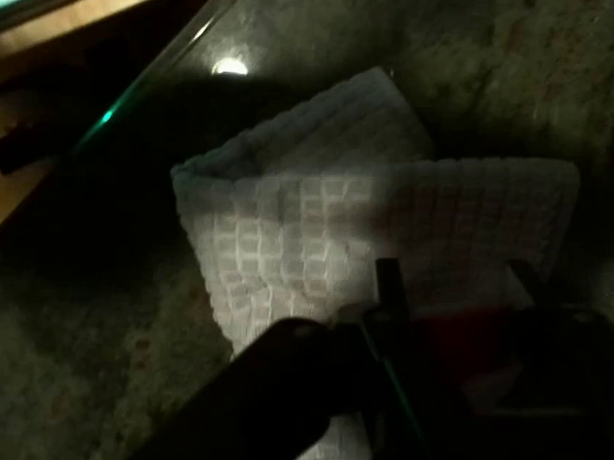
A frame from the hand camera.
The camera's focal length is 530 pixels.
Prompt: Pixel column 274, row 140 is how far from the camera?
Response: Roughly 13.0 inches.

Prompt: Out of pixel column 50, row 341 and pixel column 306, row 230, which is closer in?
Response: Closer: pixel column 306, row 230

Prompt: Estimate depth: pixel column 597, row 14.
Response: It's about 13.2 inches away.

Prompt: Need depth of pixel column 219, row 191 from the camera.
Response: 12.6 inches from the camera.

